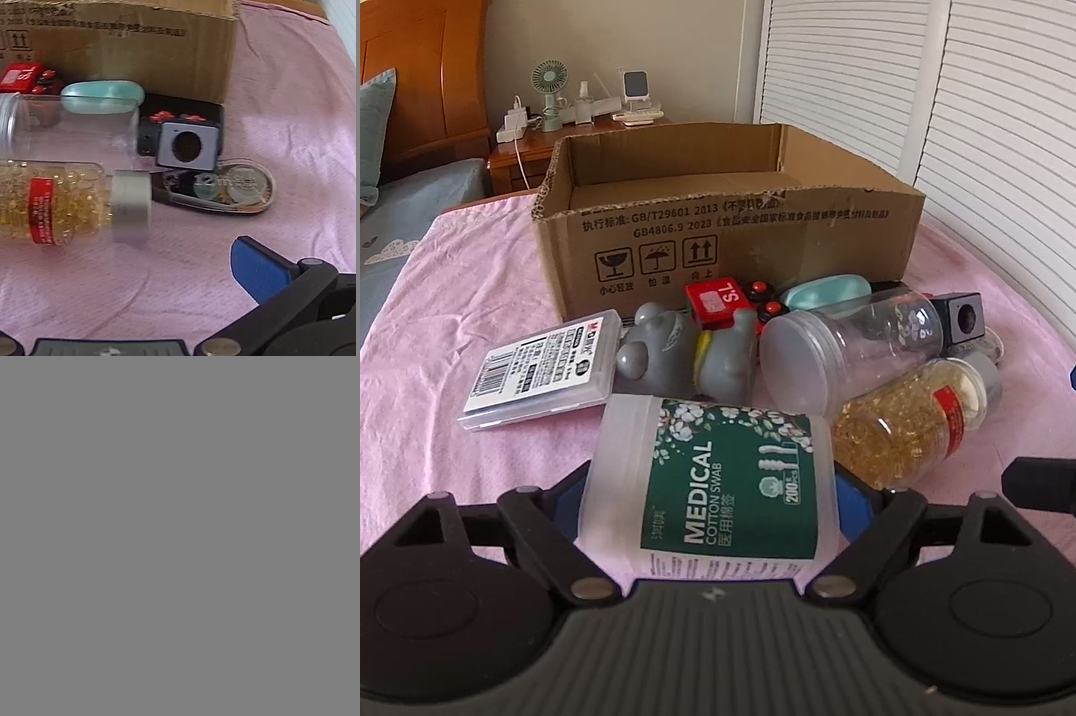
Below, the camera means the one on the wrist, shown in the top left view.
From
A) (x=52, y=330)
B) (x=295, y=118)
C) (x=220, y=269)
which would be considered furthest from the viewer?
(x=295, y=118)

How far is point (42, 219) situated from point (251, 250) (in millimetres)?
105

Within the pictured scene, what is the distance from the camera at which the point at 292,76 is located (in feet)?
1.128

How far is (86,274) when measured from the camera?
19.8 cm

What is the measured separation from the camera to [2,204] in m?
0.176

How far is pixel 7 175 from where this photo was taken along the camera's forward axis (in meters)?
0.182

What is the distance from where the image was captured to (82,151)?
255 millimetres

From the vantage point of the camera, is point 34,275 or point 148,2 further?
point 148,2

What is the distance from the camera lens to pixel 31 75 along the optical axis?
10.33 inches

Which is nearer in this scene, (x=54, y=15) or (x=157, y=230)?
(x=157, y=230)

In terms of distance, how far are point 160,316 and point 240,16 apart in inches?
13.91

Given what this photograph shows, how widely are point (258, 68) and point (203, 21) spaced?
122 millimetres

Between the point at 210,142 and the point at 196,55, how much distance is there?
0.264 feet

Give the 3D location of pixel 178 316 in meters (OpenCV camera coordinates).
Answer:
(0.002, 0.072, 0.190)

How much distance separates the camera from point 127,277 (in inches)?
7.88

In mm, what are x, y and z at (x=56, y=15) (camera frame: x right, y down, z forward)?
(-84, -116, 243)

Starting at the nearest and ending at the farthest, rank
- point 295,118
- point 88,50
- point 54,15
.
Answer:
point 54,15, point 88,50, point 295,118

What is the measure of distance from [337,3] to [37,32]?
0.943m

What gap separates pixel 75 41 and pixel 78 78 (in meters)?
0.034

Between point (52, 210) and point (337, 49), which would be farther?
point (337, 49)

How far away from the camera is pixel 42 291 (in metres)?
0.187

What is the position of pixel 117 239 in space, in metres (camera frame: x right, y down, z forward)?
(-0.030, 0.032, 0.192)

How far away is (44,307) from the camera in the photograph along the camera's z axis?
182 mm
